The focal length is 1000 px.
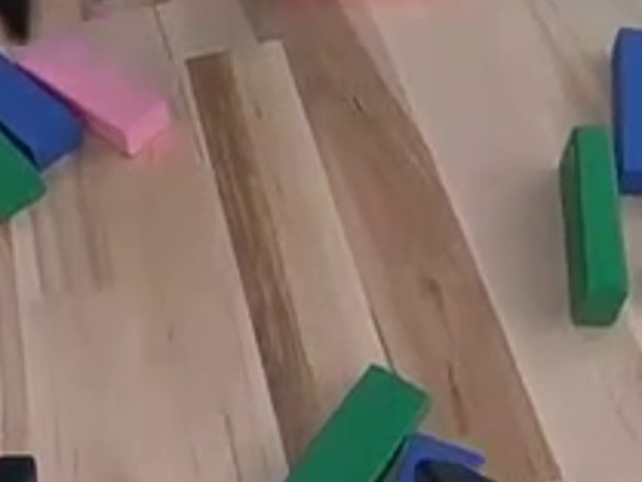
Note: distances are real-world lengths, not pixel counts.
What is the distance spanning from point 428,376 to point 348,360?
29 millimetres

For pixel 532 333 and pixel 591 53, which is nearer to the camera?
pixel 532 333

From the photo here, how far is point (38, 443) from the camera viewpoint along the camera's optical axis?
0.348 meters

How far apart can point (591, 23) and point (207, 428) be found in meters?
0.252

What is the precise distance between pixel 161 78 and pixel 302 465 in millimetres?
204

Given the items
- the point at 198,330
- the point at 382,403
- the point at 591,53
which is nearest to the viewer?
the point at 382,403

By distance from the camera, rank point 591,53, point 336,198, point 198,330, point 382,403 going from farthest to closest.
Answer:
point 591,53, point 336,198, point 198,330, point 382,403

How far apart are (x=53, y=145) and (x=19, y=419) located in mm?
123

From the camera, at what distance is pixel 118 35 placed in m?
0.471

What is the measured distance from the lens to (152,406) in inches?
14.06

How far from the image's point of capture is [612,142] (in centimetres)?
42.4

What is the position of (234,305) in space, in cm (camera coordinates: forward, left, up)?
(38.3, 3.4, -2.5)

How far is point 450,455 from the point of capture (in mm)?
335

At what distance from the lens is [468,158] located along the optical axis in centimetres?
42.4

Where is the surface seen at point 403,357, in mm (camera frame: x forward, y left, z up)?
(370, -29, -43)

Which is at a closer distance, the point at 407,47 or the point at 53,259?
the point at 53,259

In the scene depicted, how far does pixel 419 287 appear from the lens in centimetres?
38.8

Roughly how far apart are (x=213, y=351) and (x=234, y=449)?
0.041 metres

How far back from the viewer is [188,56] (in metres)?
0.460

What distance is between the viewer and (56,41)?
0.466m

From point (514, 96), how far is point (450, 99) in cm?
2.6

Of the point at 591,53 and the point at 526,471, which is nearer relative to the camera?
the point at 526,471

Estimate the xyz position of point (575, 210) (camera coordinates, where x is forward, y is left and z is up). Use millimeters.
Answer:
(390, -92, 10)
